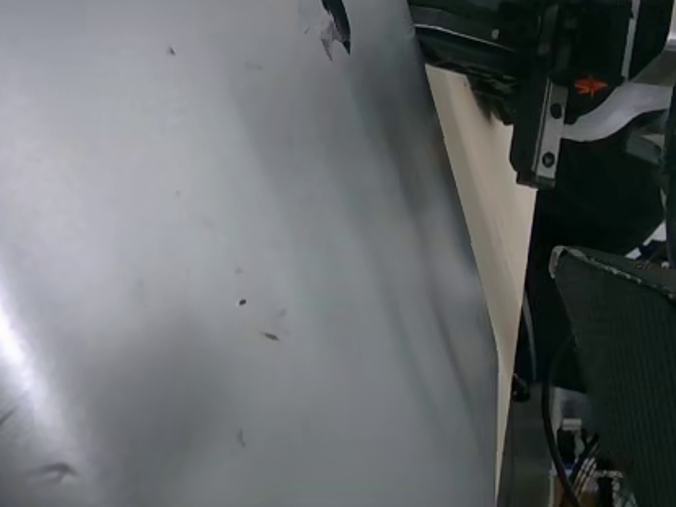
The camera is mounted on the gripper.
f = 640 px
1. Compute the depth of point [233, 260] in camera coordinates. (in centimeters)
around 10.3 cm
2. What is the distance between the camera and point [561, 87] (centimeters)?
around 23.6 cm
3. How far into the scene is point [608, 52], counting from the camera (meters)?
around 0.220 m
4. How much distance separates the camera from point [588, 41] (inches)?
around 8.8 in
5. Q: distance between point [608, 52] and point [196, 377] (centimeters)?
around 18.6 cm
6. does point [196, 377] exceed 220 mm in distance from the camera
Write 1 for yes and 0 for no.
0
